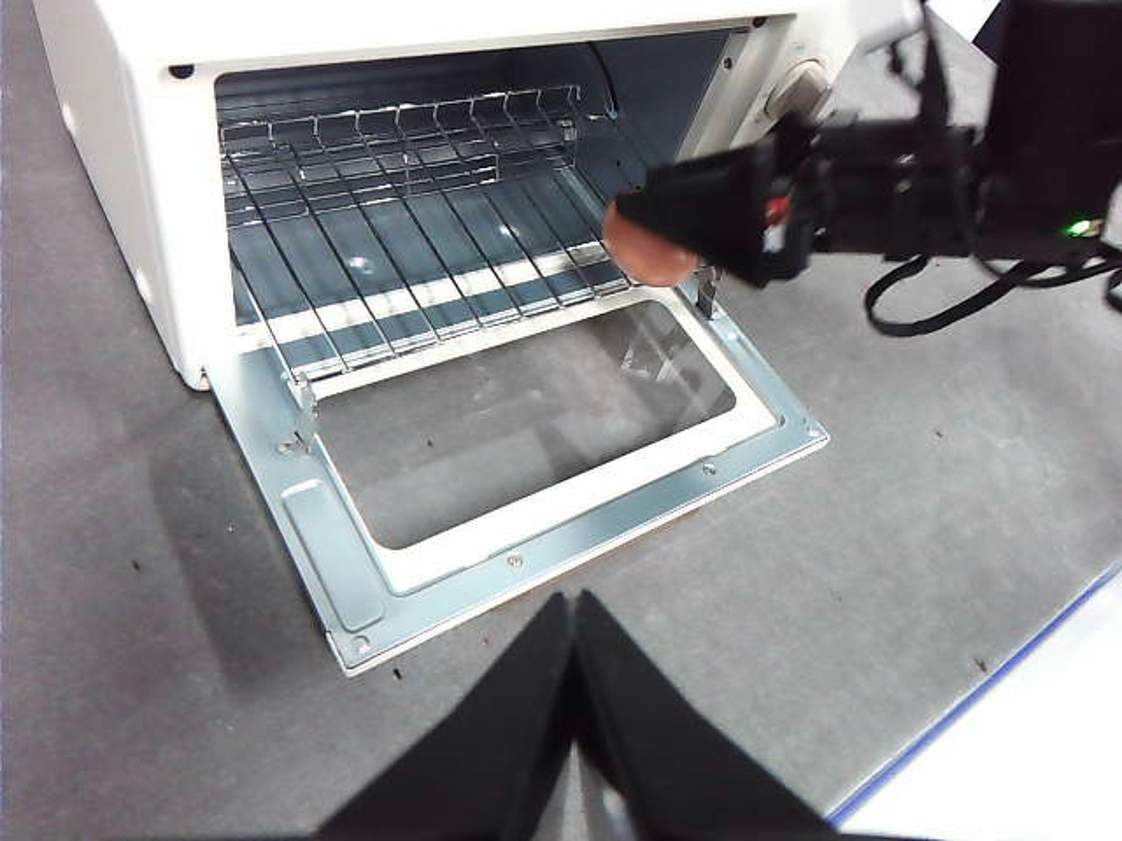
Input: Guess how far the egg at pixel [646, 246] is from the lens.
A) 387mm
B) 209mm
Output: A
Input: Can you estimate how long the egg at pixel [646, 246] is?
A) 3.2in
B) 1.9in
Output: B
